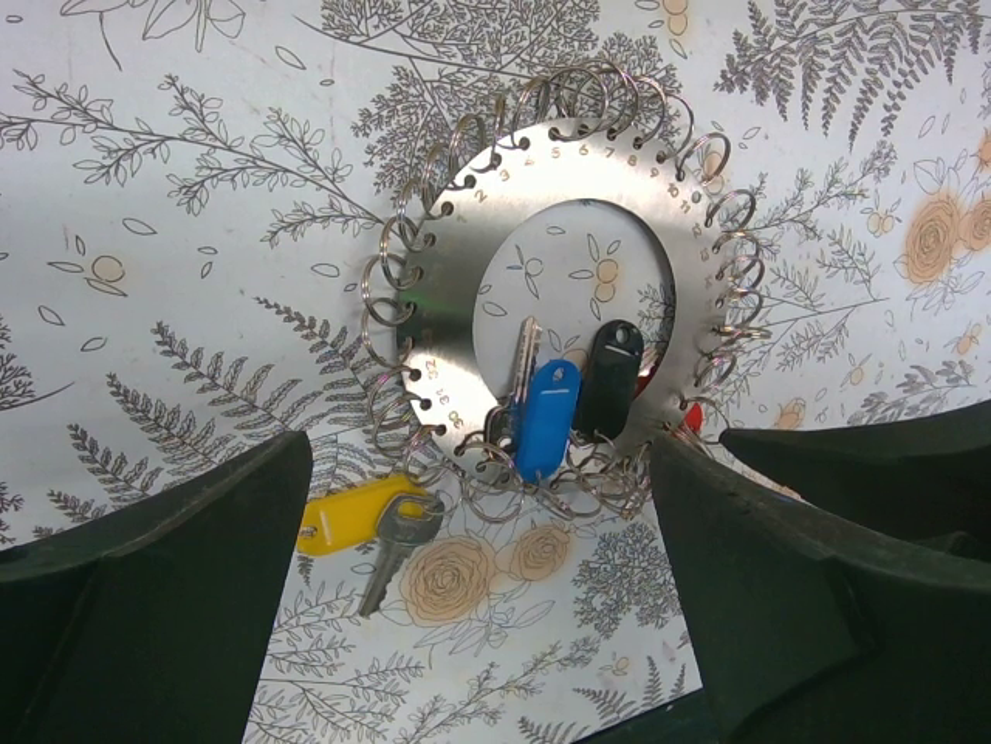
Query: Tell me whether the blue key sits left of the fingers. True or false?
Result: False
Query: How much reach is still needed along the approach axis to get level with the yellow tag? (Unit: mm) Use a full sentence.
Result: Moving straight along its axis, the tool tip reaches the level of the yellow tag after 13mm.
Query: Is the gripper currently to the right of the yellow tag, so that it must move left? True or false?
Result: True
Query: depth of the blue key
(Unit: mm) Use a full sentence.
Result: The distance between the lens and the blue key is 219mm.
